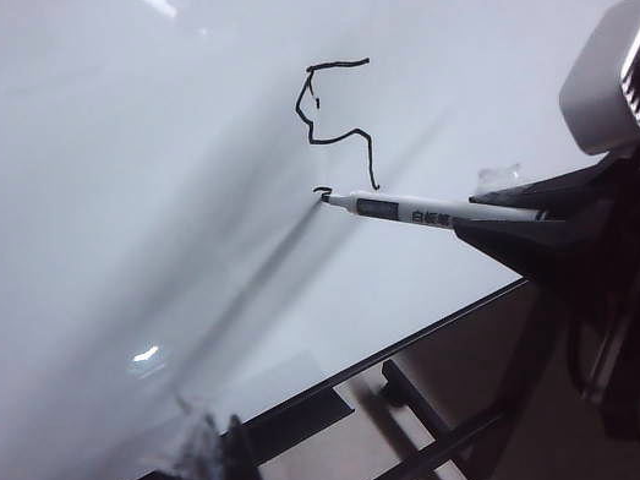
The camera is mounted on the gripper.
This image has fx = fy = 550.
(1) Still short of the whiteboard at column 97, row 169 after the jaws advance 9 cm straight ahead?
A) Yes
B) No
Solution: A) Yes
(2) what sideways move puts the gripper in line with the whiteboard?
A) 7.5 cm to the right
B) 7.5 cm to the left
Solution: B) 7.5 cm to the left
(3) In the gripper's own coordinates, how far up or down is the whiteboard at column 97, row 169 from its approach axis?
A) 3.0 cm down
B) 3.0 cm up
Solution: A) 3.0 cm down
